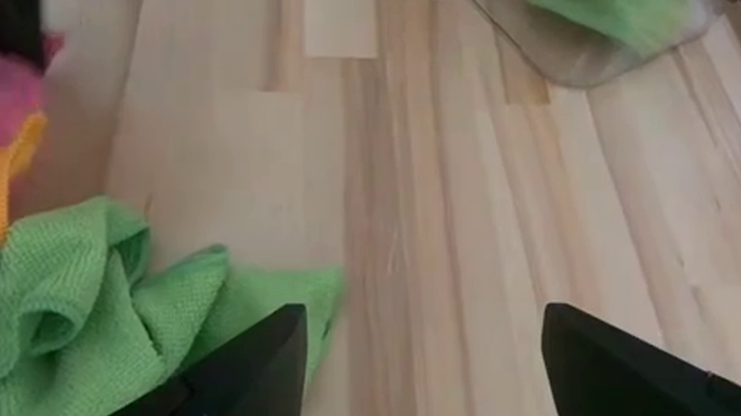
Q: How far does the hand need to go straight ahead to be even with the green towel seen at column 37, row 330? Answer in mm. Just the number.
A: 63
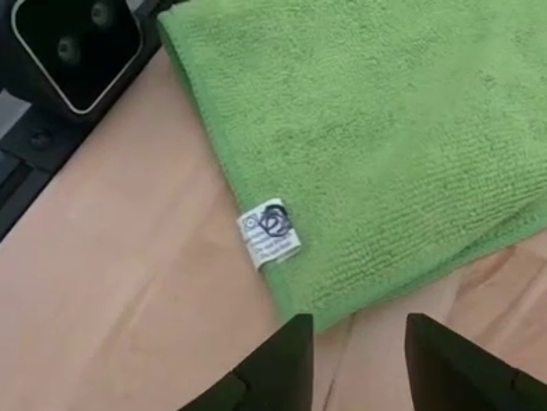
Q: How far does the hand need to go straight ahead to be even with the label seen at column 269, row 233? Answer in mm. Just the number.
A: 50
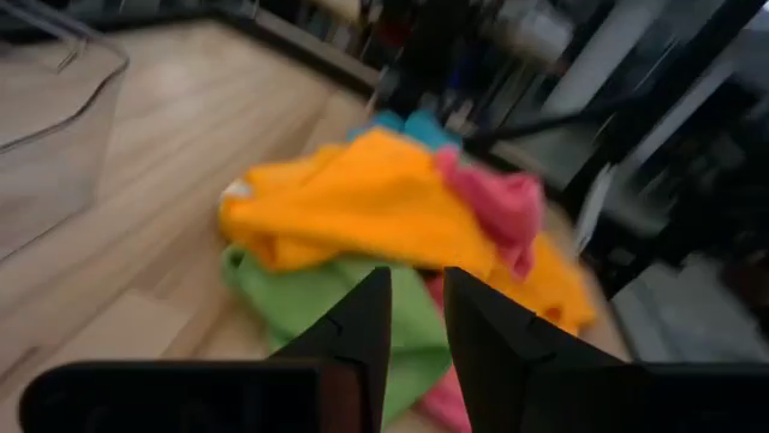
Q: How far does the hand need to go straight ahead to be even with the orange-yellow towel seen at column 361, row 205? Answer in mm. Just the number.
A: 184
